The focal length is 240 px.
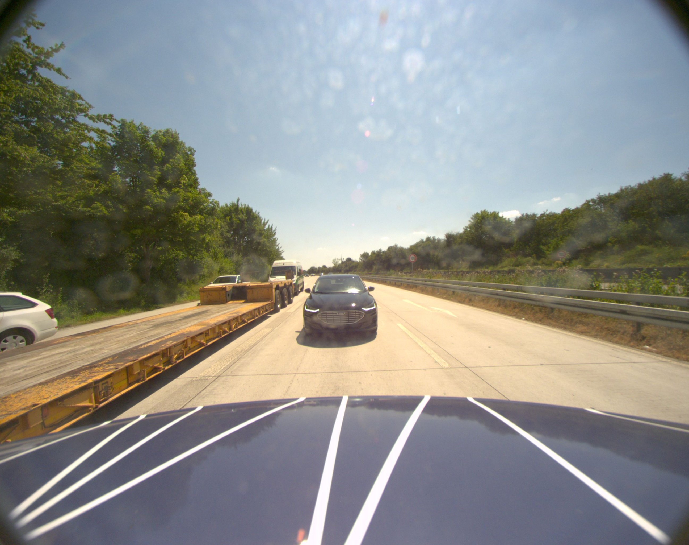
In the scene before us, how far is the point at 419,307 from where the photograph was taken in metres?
10.5

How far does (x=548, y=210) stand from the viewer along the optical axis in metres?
29.1

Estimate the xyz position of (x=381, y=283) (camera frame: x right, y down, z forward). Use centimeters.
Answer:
(413, 102, 2826)

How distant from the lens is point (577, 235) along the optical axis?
2417 cm

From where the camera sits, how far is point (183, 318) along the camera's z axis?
6894mm

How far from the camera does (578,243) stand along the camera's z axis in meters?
23.5

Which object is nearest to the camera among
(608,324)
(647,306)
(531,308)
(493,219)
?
(647,306)

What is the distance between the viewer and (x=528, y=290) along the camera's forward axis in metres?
7.93

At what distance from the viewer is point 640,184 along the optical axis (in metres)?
19.9

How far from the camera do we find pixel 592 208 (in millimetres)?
23321

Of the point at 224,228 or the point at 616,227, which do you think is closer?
the point at 616,227

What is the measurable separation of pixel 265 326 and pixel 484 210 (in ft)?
134

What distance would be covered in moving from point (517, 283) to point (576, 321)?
3.34 metres

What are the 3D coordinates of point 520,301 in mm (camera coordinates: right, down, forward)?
(5631, 860, 7802)

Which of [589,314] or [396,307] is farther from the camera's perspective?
[396,307]

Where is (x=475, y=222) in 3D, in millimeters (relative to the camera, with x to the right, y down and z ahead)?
(20488, -8373, 38333)

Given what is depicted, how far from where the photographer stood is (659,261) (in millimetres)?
16048

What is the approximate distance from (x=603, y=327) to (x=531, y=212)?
30865 millimetres

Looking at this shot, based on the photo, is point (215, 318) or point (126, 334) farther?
point (215, 318)

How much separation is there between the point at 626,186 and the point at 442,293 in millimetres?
21129

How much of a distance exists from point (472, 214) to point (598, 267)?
73.5 ft

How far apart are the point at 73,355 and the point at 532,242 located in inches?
1443

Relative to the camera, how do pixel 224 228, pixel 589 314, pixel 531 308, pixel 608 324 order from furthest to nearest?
pixel 224 228 > pixel 531 308 > pixel 589 314 > pixel 608 324
